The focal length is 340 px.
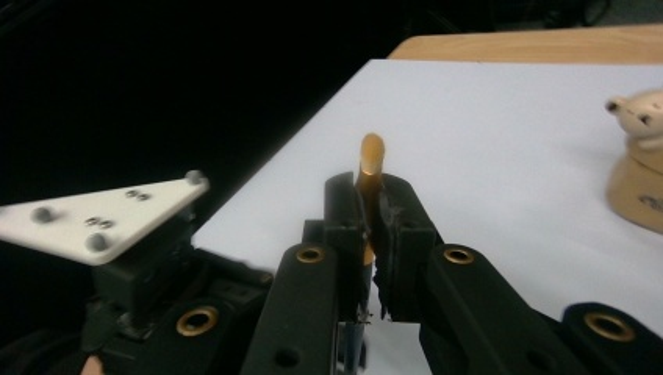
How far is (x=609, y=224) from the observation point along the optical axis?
0.24 metres

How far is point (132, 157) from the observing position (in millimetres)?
810

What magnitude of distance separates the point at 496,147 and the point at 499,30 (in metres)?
1.40

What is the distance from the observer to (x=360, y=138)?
0.45 m

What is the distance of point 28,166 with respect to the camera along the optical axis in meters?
0.67

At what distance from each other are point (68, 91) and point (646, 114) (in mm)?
884

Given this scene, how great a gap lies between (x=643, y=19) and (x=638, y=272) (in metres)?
1.49

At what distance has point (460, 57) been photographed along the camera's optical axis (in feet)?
1.64

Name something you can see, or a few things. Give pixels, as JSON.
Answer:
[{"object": "stick", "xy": [371, 167]}]

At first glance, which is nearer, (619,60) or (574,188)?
(574,188)

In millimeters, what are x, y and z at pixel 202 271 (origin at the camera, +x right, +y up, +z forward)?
(-72, -47, 189)

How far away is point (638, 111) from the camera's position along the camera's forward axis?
0.18 meters

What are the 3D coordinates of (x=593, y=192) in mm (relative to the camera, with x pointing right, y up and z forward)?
(204, -5, 262)

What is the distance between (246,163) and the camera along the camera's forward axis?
3.446ft

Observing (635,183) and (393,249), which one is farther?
(635,183)

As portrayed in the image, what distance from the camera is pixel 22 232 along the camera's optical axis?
0.484ft

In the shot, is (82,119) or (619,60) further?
(82,119)

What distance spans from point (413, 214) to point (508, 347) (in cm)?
3.7
